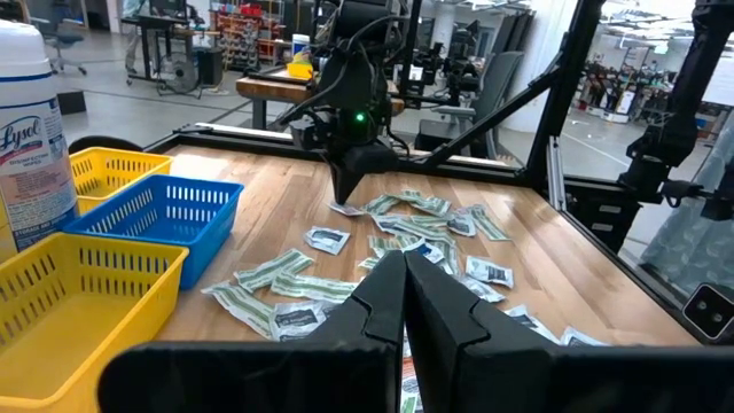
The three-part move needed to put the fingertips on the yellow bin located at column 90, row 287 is 25 cm left, 12 cm down and 18 cm forward.
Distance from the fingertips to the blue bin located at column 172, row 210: 43 cm.
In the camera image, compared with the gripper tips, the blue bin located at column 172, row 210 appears higher.
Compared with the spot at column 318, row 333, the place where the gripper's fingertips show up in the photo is higher.
